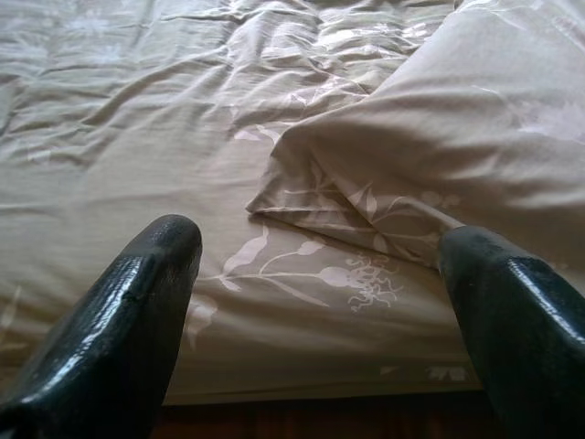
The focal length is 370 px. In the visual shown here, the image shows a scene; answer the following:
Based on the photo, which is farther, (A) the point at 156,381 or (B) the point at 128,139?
(B) the point at 128,139

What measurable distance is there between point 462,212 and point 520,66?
0.597 ft

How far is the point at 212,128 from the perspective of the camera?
1.569ft

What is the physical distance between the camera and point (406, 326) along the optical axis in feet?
1.139

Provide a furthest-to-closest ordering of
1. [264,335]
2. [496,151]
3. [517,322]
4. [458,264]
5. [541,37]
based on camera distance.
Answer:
1. [541,37]
2. [264,335]
3. [496,151]
4. [458,264]
5. [517,322]

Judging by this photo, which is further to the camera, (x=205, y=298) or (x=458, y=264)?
(x=205, y=298)

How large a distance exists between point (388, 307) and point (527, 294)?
0.292 metres

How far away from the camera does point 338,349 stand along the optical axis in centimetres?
36.0

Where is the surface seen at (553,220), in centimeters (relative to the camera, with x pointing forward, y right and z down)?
(28.1, 19.8, 0.0)

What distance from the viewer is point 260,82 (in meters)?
0.532

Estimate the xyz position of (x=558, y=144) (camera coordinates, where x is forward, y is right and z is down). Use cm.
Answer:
(30.0, 21.6, -6.2)

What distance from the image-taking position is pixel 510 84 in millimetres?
349

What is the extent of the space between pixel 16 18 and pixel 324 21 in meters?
0.527

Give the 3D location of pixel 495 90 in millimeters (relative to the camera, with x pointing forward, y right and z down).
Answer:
(343, 188, -123)

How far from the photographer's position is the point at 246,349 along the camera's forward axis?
35.6cm

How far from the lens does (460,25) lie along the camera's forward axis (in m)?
0.443

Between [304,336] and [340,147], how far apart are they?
184 mm

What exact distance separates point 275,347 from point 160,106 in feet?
1.169

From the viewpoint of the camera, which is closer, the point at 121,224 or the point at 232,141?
the point at 121,224

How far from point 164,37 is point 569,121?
0.577m

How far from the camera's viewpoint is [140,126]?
0.480m

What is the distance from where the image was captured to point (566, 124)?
0.311 metres

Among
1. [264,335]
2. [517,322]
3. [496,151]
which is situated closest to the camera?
[517,322]
